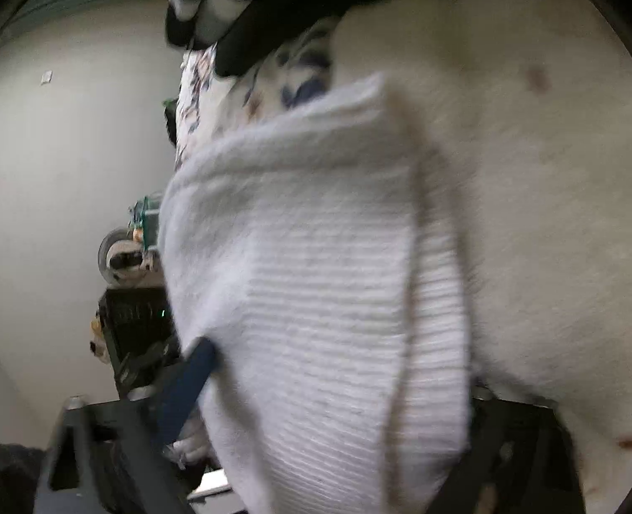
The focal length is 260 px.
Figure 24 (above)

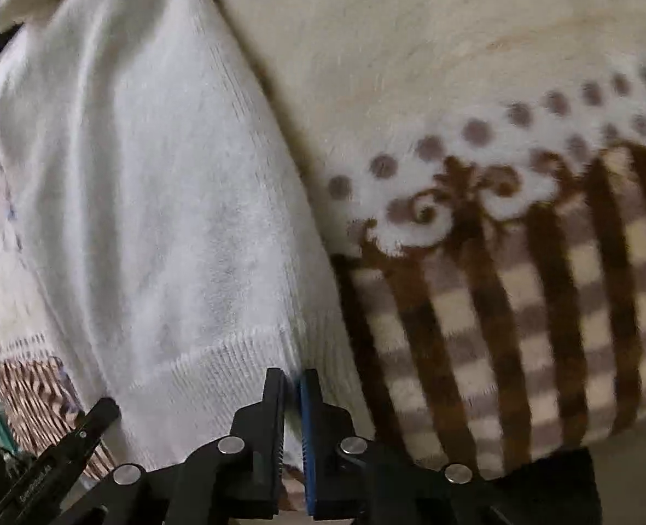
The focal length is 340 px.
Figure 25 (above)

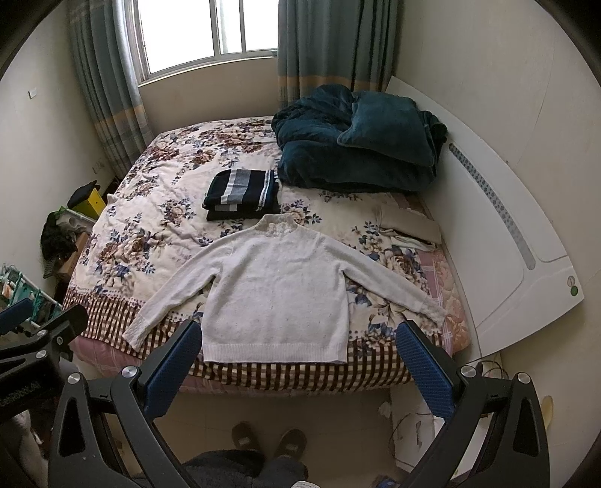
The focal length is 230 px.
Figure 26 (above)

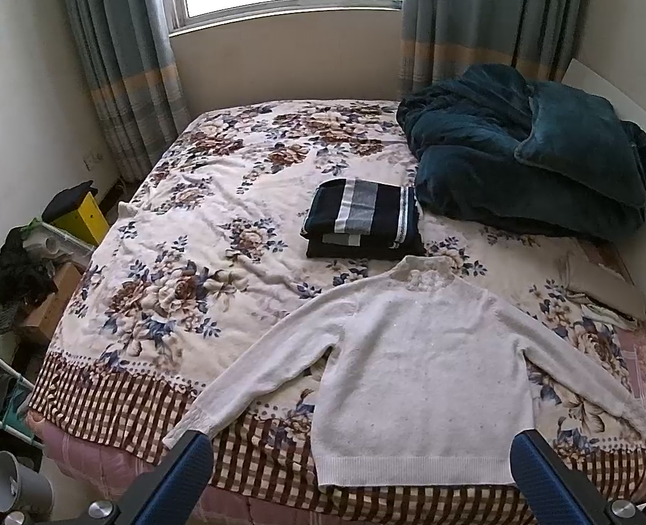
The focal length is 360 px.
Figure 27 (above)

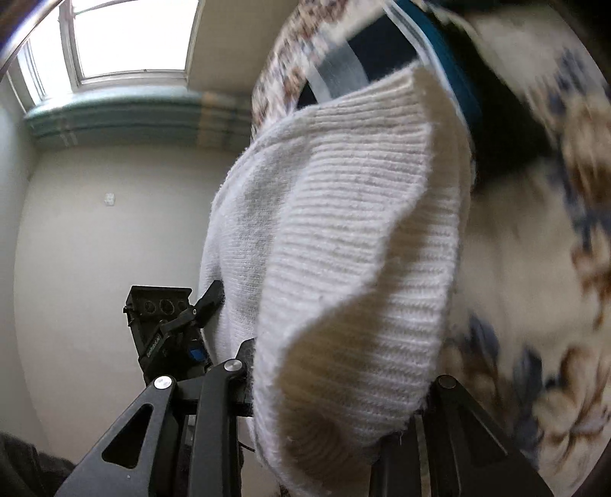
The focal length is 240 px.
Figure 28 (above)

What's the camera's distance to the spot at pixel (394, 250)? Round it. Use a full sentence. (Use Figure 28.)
The distance from the camera to the spot at pixel (394, 250) is 6 cm.
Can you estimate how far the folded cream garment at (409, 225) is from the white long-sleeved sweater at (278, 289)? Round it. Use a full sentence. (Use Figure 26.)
distance from the white long-sleeved sweater at (278, 289) to the folded cream garment at (409, 225) is roughly 47 cm
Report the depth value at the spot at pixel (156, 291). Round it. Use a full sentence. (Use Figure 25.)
Relative to the camera, the spot at pixel (156, 291) sits at a depth of 17 cm.
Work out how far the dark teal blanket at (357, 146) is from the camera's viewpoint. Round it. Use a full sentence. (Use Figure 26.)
The distance from the camera to the dark teal blanket at (357, 146) is 66 cm.
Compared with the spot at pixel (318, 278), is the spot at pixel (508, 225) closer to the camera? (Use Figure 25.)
Yep
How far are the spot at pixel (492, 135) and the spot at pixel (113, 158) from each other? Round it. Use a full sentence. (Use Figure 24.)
The distance separating the spot at pixel (492, 135) and the spot at pixel (113, 158) is roughly 201 cm.
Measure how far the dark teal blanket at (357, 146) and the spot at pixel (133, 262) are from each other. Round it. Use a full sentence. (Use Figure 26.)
The estimated distance from the spot at pixel (133, 262) to the dark teal blanket at (357, 146) is 79 cm.
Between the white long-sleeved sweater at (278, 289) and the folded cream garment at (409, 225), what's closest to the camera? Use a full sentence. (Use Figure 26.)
Comparing the white long-sleeved sweater at (278, 289) and the folded cream garment at (409, 225), the smaller distance from the camera belongs to the white long-sleeved sweater.
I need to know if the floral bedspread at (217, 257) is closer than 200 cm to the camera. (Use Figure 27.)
Yep
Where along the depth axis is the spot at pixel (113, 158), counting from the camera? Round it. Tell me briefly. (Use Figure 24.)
The depth of the spot at pixel (113, 158) is 130 cm.
